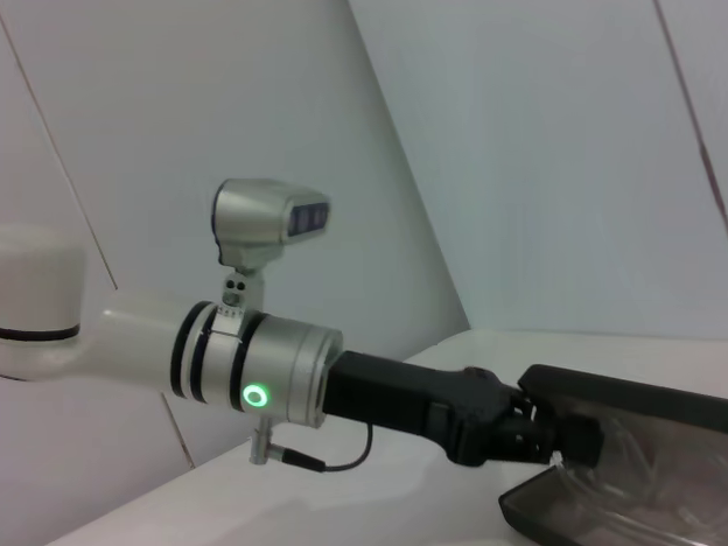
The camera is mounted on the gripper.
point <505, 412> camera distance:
36.4 cm.
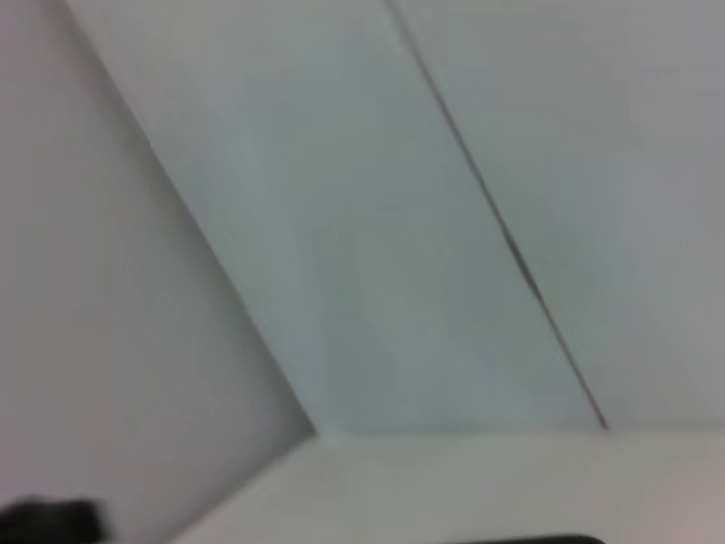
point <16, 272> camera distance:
76.1 cm.
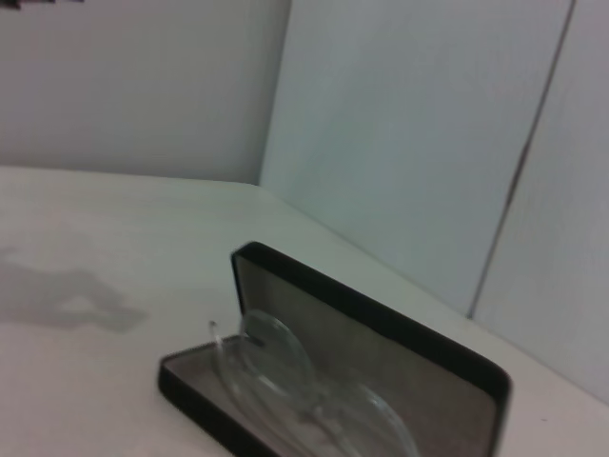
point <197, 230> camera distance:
57.1 cm.
